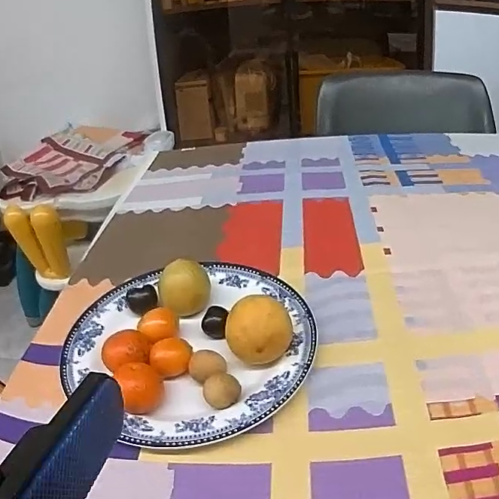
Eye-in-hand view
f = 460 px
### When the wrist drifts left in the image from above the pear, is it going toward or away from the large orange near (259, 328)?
Away from.

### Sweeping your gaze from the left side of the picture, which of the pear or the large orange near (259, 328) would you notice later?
The large orange.

